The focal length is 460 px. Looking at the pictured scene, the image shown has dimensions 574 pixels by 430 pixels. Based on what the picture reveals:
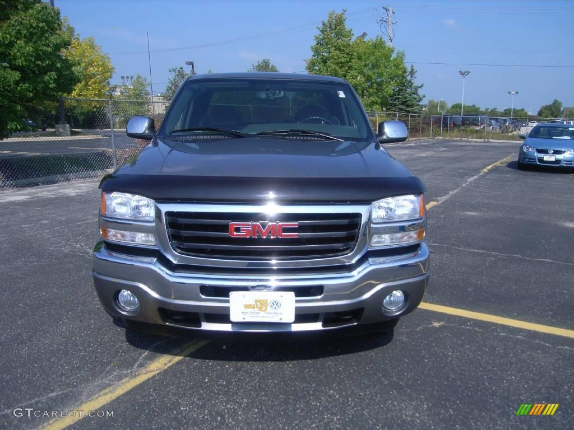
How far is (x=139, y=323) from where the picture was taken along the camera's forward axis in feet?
8.80

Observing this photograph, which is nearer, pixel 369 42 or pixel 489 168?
pixel 489 168

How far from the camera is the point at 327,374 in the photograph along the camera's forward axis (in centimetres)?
280

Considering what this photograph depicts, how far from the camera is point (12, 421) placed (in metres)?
2.36

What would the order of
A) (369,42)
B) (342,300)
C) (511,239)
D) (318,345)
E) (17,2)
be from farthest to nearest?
(369,42) > (17,2) > (511,239) > (318,345) > (342,300)

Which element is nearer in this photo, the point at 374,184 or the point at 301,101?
the point at 374,184

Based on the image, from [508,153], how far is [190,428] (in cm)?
2297

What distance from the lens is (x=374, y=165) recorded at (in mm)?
2914

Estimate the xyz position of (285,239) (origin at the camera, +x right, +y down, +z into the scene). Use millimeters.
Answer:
(-11, 135, 2516)

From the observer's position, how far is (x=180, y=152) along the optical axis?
3098 mm

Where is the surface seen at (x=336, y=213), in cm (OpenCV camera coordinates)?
(27, -1, 252)

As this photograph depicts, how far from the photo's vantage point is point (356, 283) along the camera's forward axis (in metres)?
2.51

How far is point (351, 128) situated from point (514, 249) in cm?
300

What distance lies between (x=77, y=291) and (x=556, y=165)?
1366 cm

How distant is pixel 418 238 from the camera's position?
277 cm

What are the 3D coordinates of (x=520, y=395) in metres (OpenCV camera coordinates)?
(1.33, 1.03, 2.64)

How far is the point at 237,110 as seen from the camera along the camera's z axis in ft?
13.0

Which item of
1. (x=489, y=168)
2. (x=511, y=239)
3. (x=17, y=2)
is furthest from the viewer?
(x=489, y=168)

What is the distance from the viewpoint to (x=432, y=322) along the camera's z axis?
3551 mm

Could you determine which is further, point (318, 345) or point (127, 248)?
point (318, 345)

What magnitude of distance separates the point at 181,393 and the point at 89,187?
28.4ft

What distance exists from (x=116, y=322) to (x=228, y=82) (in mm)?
2358

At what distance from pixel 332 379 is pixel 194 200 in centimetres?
133
